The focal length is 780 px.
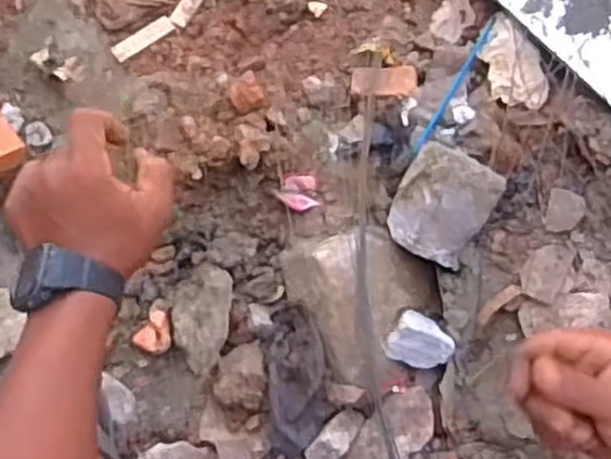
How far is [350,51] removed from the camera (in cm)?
106.3

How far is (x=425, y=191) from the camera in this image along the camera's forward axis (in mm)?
927

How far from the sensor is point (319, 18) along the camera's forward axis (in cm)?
108.6

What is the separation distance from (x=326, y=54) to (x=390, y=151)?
0.176m

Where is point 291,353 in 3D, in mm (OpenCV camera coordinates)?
(-16, 152, 965)

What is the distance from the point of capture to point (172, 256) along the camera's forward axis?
38.98 inches

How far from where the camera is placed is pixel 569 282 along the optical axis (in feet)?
3.007

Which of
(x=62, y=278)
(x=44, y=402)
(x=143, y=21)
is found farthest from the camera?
(x=143, y=21)

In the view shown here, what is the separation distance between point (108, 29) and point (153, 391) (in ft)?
1.582

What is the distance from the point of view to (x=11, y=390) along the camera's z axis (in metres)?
0.482

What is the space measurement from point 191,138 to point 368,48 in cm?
27.5

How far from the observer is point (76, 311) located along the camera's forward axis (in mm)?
531

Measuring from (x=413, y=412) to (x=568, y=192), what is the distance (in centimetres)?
33.7

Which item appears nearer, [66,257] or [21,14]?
[66,257]

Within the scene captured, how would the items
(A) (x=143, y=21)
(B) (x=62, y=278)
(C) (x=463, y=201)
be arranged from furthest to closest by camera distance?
1. (A) (x=143, y=21)
2. (C) (x=463, y=201)
3. (B) (x=62, y=278)

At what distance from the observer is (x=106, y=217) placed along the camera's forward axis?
557 mm

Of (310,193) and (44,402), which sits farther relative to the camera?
(310,193)

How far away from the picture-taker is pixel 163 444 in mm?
968

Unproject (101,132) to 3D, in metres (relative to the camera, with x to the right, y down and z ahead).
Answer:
(-0.143, -0.068, 0.572)

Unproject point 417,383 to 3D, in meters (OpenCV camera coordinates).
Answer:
(0.143, 0.196, 0.985)

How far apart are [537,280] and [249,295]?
0.359 meters

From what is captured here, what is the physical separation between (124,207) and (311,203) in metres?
0.452

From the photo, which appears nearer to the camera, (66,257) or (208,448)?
(66,257)
